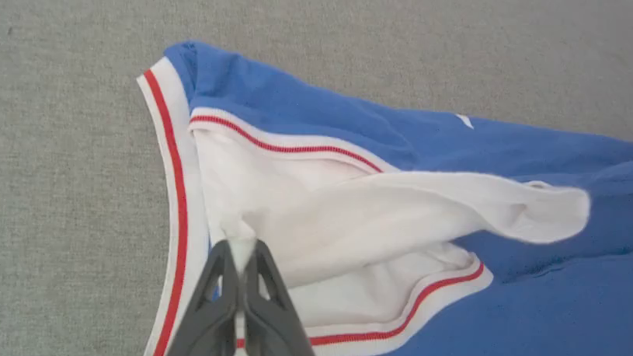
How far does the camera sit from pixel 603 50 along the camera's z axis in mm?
393

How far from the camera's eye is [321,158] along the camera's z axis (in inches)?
7.63

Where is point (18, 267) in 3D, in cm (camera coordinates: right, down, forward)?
(-12.8, 3.9, 14.6)

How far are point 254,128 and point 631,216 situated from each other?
263 millimetres

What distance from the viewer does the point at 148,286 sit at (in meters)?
0.166

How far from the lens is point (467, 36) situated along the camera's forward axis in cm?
32.0

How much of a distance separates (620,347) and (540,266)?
0.078 meters

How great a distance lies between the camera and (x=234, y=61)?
197mm

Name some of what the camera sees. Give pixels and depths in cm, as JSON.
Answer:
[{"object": "white sleeve", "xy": [379, 210], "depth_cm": 17.9}]

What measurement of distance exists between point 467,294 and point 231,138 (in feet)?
0.483

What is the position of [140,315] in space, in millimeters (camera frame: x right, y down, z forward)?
(-79, 62, 161)

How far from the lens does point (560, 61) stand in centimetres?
35.5

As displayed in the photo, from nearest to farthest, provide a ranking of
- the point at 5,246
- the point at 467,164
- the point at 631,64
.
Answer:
1. the point at 5,246
2. the point at 467,164
3. the point at 631,64

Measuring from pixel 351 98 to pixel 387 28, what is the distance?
99 mm

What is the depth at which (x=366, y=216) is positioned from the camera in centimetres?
17.7

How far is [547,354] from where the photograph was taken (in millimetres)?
233

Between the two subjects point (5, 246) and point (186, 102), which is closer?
point (5, 246)

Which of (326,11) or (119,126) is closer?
(119,126)
